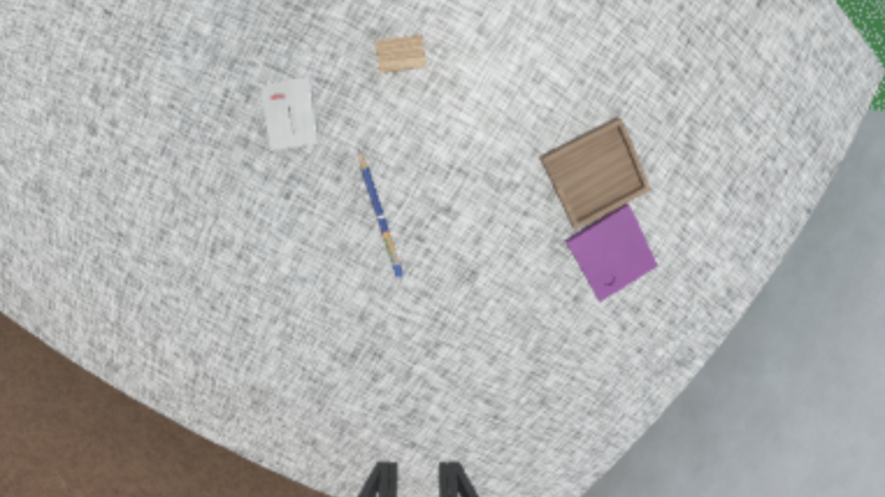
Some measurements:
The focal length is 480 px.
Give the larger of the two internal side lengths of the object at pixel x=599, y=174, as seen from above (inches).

about 3 inches

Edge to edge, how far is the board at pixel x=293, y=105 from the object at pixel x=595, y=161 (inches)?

about 8 inches

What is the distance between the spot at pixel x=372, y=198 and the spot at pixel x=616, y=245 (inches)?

about 9 inches

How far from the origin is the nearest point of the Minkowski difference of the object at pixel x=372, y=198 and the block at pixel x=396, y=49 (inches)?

about 3 inches

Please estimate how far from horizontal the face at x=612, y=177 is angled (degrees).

about 0°

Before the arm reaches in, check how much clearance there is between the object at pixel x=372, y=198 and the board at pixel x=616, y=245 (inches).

about 6 inches

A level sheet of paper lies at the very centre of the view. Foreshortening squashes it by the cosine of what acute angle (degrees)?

about 19°

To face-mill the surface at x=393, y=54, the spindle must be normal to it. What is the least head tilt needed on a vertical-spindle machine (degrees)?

about 0°

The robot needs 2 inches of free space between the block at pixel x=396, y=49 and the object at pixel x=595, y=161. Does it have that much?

yes

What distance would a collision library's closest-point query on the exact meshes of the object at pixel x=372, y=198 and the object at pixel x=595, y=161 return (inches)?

about 6 inches

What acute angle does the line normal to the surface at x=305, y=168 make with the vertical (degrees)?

about 0°

